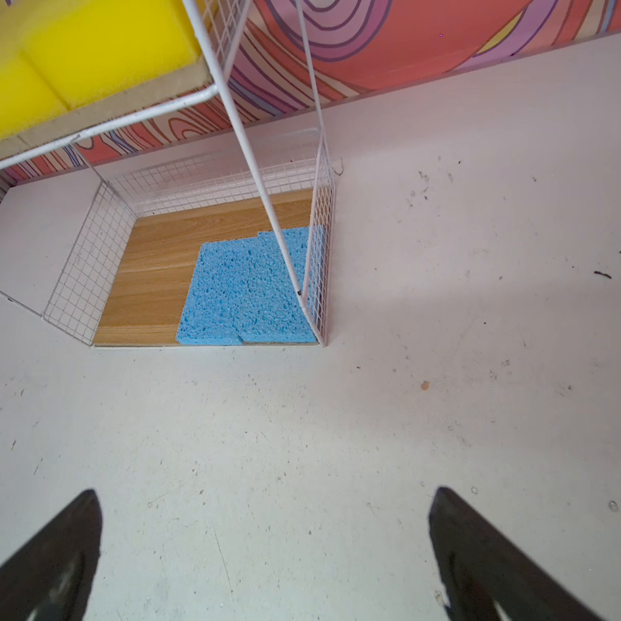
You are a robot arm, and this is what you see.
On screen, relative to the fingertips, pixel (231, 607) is lower.
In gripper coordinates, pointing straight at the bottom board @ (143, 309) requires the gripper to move down.
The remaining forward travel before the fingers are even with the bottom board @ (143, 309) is 32.7 centimetres.
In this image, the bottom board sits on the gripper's left.
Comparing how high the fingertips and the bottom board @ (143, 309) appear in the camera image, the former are lower.
